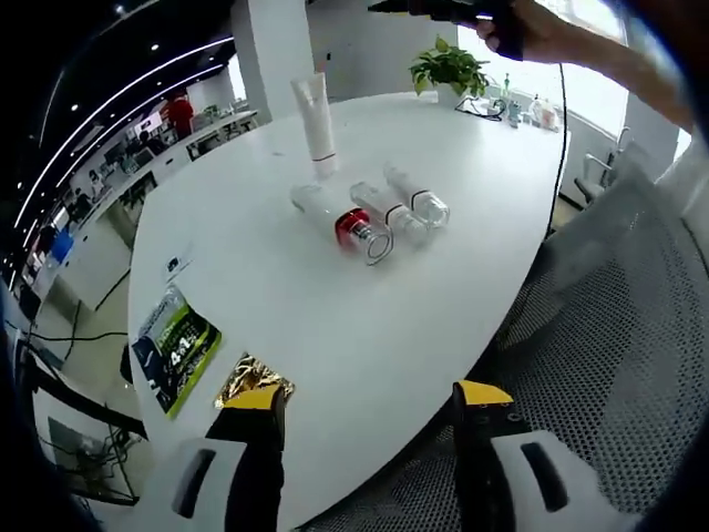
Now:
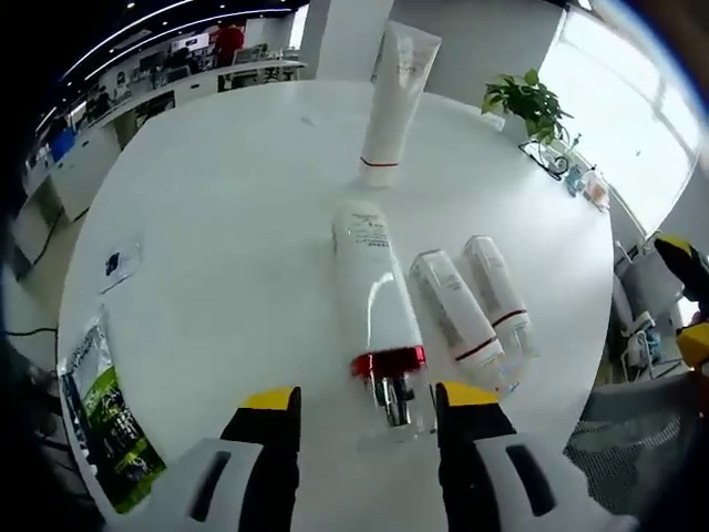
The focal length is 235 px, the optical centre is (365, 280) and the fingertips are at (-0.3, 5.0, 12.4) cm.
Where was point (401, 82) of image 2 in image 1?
[312, 107]
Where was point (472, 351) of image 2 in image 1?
[388, 212]
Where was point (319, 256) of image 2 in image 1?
[298, 220]
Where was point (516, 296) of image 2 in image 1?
[419, 186]
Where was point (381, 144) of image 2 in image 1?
[319, 145]
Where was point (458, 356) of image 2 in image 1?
[385, 220]
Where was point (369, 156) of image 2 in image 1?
[314, 156]
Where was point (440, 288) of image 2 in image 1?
[364, 196]
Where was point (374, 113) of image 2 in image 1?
[307, 129]
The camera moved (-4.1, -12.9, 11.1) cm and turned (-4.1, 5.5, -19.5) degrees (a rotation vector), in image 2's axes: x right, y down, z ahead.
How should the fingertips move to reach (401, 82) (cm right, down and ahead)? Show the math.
Match in image 1: (312, 107)
Lens distortion: too large to triangulate
Estimated depth ~ 14.7 cm
Right of the camera ~ 3.1 cm
Down from the camera ~ -17.1 cm
Offset = (right, down, depth) - fingertips = (3.1, -17.1, 14.7) - (-0.3, 5.0, 12.4) = (3.4, -22.1, 2.3) cm
If I closed now, would that point be between the fingertips? no
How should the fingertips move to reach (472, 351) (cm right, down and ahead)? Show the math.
Match in image 1: (388, 212)
Lens distortion: too large to triangulate
Estimated depth ~ 13.6 cm
Right of the camera ~ 6.9 cm
Down from the camera ~ 4.6 cm
Offset = (right, down, depth) - fingertips = (6.9, 4.6, 13.6) - (-0.3, 5.0, 12.4) = (7.2, -0.4, 1.2) cm
If I closed now, would that point be between the fingertips? no
